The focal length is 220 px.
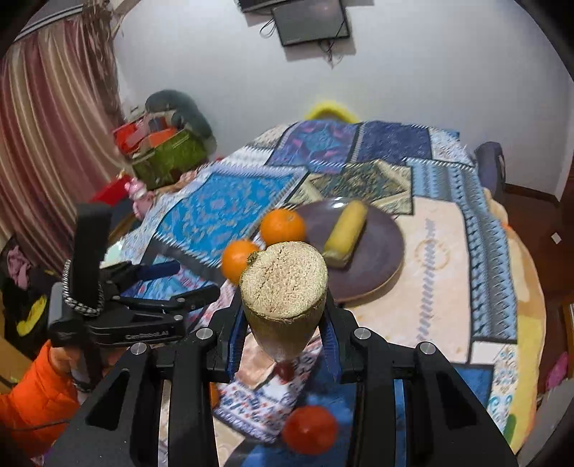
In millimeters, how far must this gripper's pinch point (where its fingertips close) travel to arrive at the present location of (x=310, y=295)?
50

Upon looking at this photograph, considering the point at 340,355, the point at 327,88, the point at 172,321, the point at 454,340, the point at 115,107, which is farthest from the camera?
the point at 115,107

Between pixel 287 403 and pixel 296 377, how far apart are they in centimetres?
3.1

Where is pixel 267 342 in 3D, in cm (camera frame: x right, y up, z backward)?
(-0.6, -5.0, -9.8)

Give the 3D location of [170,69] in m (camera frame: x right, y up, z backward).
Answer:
(-0.838, 1.288, -1.176)

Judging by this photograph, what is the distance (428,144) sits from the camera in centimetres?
42.7

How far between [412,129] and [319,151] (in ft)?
0.90

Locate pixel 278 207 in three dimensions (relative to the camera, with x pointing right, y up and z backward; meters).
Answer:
(-0.004, 0.056, -0.411)

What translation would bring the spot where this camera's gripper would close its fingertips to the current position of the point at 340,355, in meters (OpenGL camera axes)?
(0.020, -0.005, 0.061)

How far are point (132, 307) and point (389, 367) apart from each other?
0.577ft

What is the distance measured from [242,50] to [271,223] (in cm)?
138.3

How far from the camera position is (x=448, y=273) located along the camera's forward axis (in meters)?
0.23

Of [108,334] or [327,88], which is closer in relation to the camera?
[108,334]

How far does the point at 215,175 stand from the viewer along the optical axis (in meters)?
0.57

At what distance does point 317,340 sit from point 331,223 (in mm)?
182

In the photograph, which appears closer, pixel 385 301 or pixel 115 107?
pixel 385 301

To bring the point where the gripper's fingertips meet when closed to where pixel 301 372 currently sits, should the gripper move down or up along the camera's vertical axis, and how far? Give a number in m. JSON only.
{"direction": "down", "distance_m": 0.100}

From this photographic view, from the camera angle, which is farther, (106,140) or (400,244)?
(106,140)

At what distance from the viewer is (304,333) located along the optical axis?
0.09 m

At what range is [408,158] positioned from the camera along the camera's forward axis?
430mm

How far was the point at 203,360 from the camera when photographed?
2.58 inches

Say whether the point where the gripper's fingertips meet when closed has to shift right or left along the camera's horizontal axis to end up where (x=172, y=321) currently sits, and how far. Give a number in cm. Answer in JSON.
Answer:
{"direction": "left", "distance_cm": 7.8}

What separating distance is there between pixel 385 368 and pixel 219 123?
1735 millimetres

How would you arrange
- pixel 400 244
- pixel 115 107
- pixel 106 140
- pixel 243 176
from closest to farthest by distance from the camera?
pixel 400 244 < pixel 243 176 < pixel 106 140 < pixel 115 107

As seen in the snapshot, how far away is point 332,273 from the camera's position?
0.28 m

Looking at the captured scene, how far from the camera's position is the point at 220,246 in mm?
375

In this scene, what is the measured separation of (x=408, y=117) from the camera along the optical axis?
3.338 ft
